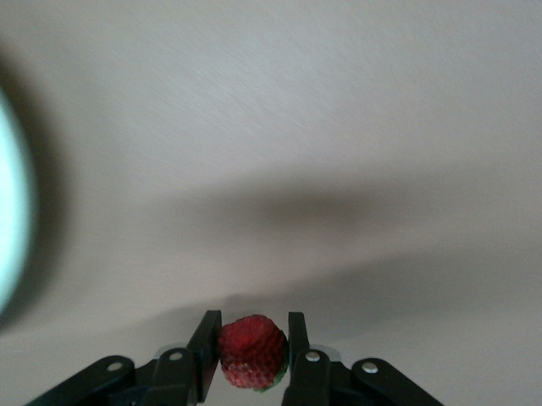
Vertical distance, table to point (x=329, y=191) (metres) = 0.000
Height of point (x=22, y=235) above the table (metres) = 0.024
